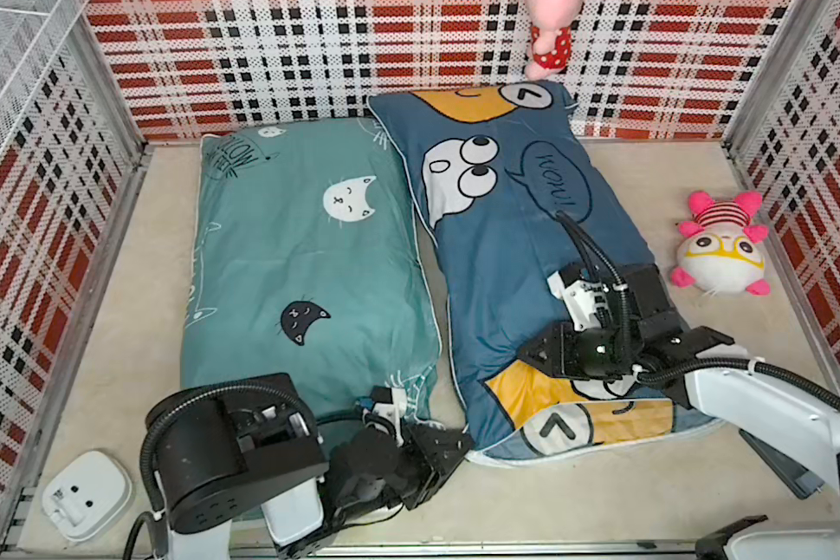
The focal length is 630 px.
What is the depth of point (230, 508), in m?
0.474
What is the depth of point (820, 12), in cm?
100.9
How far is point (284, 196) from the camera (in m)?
1.059
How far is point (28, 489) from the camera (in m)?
0.854
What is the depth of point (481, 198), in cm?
95.7
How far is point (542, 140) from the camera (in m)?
1.056
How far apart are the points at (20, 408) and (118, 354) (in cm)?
14.8
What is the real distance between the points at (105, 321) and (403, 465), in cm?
54.2
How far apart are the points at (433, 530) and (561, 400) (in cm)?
24.0
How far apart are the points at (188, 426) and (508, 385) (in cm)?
47.6
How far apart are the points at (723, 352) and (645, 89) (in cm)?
70.2
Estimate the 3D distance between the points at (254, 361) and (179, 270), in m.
0.285
